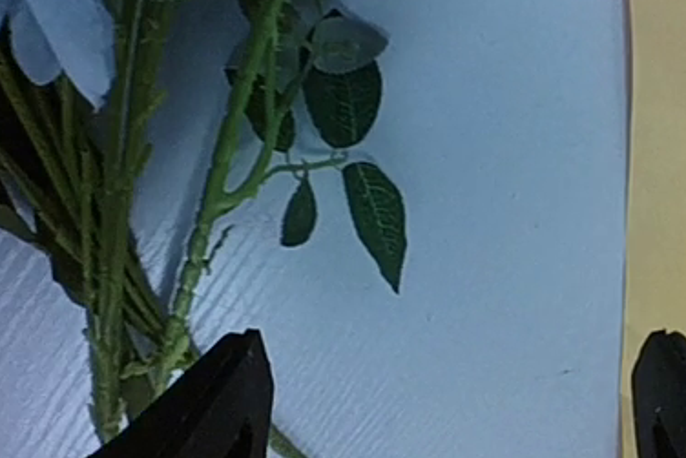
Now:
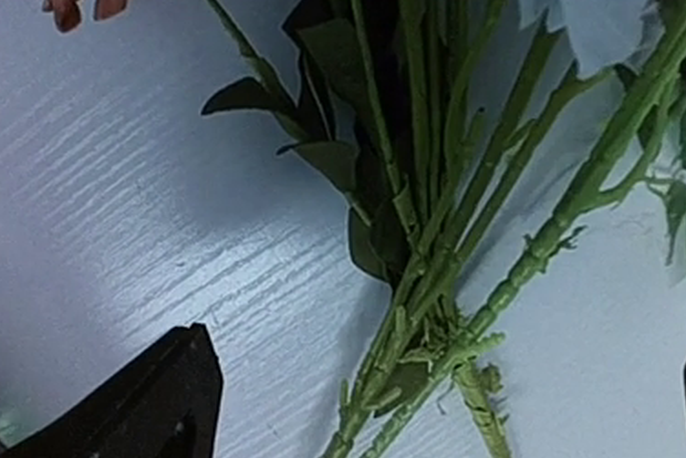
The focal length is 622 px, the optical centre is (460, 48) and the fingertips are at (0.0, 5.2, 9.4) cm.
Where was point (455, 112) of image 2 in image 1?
[73, 157]
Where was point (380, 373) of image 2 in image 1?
[105, 391]
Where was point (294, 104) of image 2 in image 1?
out of view
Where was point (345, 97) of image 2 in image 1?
out of view
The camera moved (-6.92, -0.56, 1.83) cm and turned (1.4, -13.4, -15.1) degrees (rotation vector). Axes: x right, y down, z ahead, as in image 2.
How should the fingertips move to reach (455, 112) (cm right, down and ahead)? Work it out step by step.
Same point in image 1: (73, 157)
Lens distortion: too large to triangulate
Estimated depth: about 14.0 cm
Right of the camera = (x - centre x) * depth / focal length = (455 - 460) * 14.0 / 622 = -0.1 cm
Down from the camera = (y - centre y) * depth / focal length = (112 - 48) * 14.0 / 622 = 1.4 cm
From the fingertips = (right, down, depth) - fingertips = (-0.1, 1.4, 14.0) - (0.0, 5.2, 9.4) = (-0.1, -3.8, 4.6) cm
Between the fingers? no
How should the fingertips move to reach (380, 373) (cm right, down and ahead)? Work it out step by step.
Same point in image 1: (105, 391)
Lens distortion: too large to triangulate
Estimated depth: about 14.3 cm
Right of the camera: about -2.0 cm
Down from the camera: about 8.3 cm
From the fingertips = (right, down, depth) - fingertips = (-2.0, 8.3, 14.3) - (0.0, 5.2, 9.4) = (-2.0, 3.1, 4.9) cm
Between the fingers? no
